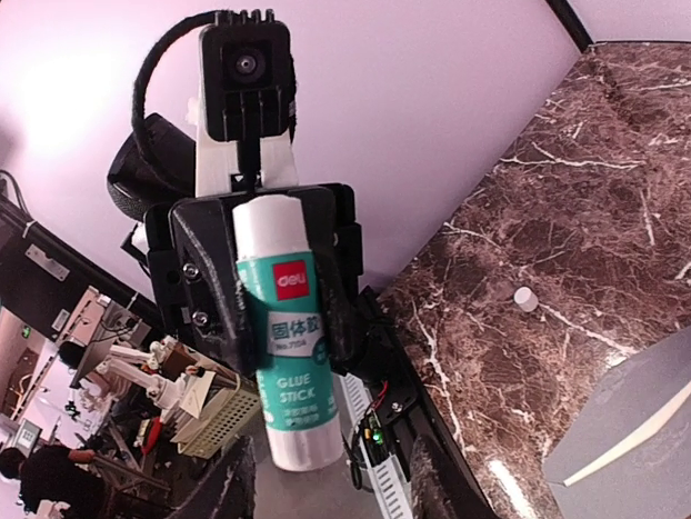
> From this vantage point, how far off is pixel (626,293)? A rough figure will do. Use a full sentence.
From the viewpoint of this photo, pixel (626,293) is 33 centimetres away.
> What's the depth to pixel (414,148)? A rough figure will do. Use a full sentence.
From where the picture was taken, pixel (414,148) is about 65 centimetres away.
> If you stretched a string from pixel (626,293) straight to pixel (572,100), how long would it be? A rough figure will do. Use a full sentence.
The direct distance between pixel (626,293) and pixel (572,100) works out to 41 centimetres.
